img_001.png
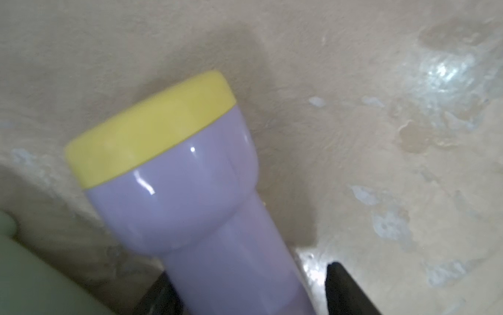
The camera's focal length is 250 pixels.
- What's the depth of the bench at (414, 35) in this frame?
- Approximately 8.9 cm.
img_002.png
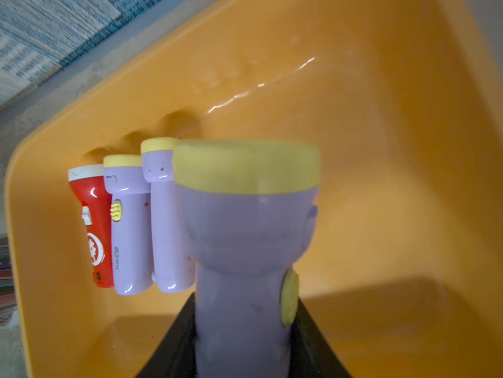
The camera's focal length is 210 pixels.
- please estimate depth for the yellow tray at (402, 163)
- The depth is 15.4 cm.
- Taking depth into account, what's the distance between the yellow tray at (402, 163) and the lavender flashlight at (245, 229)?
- roughly 14.6 cm
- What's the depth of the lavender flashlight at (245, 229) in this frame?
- 6.0 cm, roughly.
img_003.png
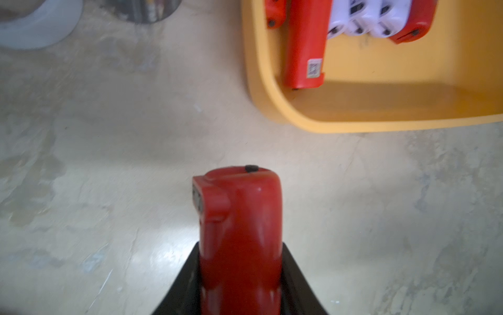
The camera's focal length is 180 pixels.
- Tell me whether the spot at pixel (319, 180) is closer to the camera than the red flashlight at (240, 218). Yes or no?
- No.
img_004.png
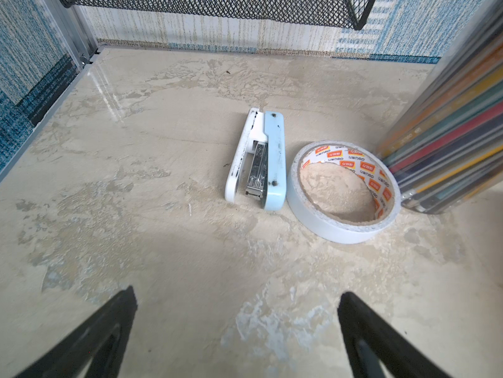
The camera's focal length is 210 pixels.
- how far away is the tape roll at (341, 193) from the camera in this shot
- 20.7 cm or so.
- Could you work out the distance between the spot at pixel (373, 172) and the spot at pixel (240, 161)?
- Just about 12.6 cm.
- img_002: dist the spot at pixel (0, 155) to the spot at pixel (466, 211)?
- My estimate is 57.4 cm.
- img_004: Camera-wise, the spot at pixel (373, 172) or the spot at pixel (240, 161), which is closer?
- Pretty sure it's the spot at pixel (240, 161).
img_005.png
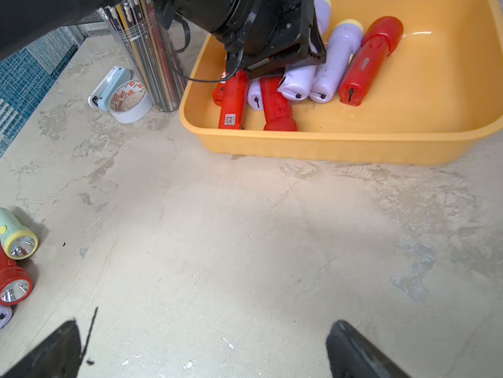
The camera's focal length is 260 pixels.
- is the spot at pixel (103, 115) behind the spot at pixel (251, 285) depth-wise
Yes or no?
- Yes.
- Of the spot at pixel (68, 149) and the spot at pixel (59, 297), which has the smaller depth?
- The spot at pixel (59, 297), I think.
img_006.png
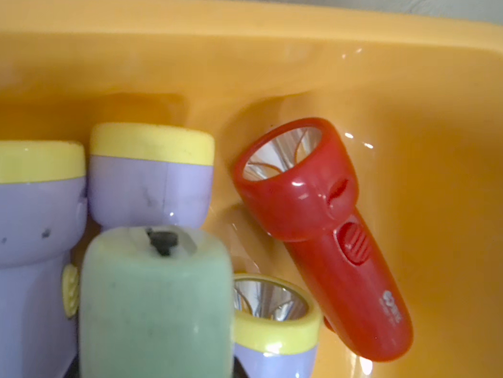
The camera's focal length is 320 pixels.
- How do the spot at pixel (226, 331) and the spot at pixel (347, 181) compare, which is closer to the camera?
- The spot at pixel (226, 331) is closest.
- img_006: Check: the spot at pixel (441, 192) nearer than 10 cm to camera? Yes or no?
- No.
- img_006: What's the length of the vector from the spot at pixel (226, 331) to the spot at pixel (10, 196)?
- Straight line: 6.4 cm.
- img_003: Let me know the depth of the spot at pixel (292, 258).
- The depth is 8.1 cm.
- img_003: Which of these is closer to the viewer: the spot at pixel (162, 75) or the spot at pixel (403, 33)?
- I'd say the spot at pixel (162, 75).
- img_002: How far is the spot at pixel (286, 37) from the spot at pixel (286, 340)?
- Estimated: 16.8 cm.
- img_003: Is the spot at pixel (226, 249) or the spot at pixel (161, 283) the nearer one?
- It looks like the spot at pixel (226, 249) is nearer.
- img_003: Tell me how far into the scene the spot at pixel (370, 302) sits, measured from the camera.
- Its depth is about 24.6 cm.
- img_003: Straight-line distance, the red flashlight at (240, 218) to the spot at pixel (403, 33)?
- I'd say 29.2 cm.
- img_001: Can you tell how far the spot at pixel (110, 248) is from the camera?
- 10.4 cm, roughly.
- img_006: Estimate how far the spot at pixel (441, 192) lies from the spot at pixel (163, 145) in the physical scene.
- About 15.8 cm.
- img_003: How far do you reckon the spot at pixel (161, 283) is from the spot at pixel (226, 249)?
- ~15.6 cm
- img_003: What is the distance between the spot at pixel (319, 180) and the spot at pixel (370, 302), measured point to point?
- roughly 18.8 cm
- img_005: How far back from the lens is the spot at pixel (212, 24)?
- Roughly 23.9 cm from the viewpoint.
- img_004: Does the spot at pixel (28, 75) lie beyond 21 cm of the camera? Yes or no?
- Yes.
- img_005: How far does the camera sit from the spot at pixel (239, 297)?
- It's roughly 30.1 cm from the lens.
